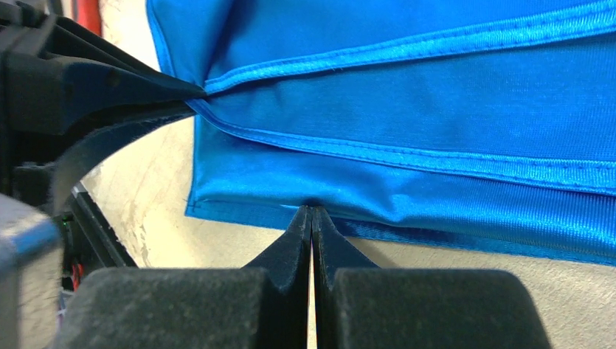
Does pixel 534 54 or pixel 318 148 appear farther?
pixel 318 148

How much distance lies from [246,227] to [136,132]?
3.15 inches

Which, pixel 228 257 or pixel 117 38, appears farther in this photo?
pixel 117 38

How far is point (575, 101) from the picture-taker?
97mm

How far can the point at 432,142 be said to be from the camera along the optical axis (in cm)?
12.5

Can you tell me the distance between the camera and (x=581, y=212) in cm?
9.6

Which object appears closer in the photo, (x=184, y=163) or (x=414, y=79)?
(x=414, y=79)

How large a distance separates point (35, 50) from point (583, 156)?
0.556 ft

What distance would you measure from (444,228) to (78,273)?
37.6cm

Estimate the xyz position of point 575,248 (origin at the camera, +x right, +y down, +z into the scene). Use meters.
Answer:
(0.084, 0.023, 0.098)

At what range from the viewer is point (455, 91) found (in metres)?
0.119

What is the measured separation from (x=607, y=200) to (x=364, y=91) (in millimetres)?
94

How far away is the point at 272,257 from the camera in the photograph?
8.6 centimetres

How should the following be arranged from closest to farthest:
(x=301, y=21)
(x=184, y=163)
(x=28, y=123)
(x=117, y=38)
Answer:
(x=28, y=123) < (x=301, y=21) < (x=184, y=163) < (x=117, y=38)

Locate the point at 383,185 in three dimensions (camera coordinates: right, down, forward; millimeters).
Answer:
(33, 5, 137)

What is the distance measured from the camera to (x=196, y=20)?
0.178 m

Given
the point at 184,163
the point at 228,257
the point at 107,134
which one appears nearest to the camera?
the point at 107,134

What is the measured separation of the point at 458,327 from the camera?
0.029 meters

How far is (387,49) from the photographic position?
0.134m

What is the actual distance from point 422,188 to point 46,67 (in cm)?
13.0

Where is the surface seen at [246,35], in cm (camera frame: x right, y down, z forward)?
(-3.5, -7.9, 18.3)

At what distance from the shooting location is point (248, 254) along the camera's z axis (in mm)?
196

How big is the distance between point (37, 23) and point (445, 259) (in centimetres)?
19.0
